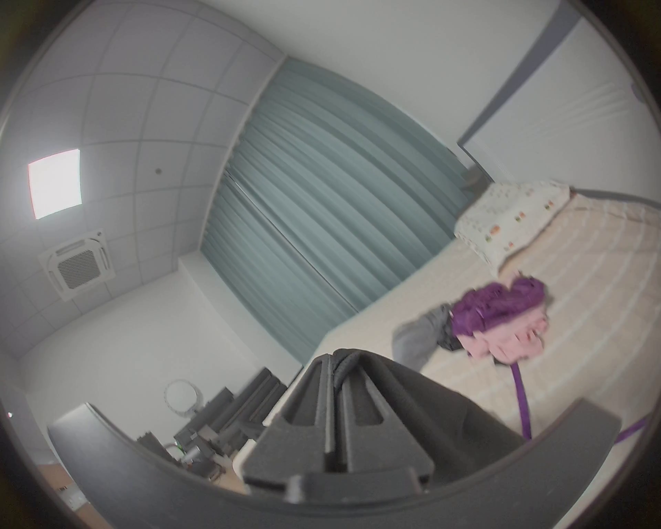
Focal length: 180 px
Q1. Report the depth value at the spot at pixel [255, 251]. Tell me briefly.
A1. The range from the camera to the spot at pixel [255, 251] is 2278 mm.

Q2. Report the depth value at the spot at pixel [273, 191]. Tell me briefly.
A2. The range from the camera to the spot at pixel [273, 191] is 1873 mm.

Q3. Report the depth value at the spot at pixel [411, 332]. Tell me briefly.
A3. The range from the camera to the spot at pixel [411, 332] is 540 mm.

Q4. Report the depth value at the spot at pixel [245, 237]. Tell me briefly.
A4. The range from the camera to the spot at pixel [245, 237] is 2281 mm.

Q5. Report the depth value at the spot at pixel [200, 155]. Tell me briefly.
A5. The range from the camera to the spot at pixel [200, 155] is 1612 mm.

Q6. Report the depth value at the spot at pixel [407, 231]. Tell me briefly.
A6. The range from the camera to the spot at pixel [407, 231] is 1476 mm.

